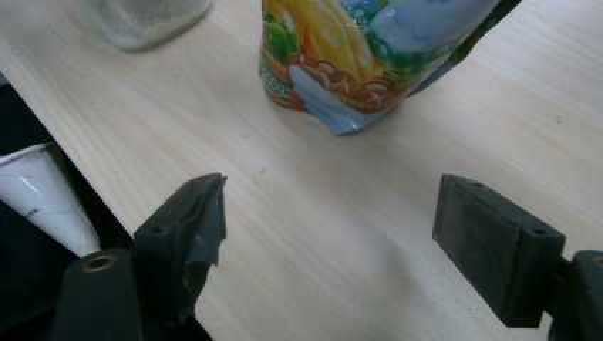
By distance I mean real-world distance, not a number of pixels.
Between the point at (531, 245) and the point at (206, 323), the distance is 10.8 cm.
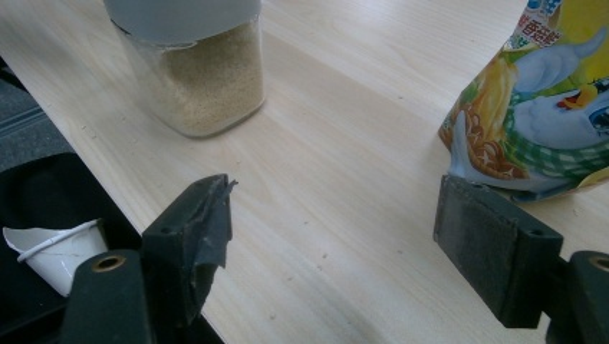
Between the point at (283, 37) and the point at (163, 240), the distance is 27.0 cm.
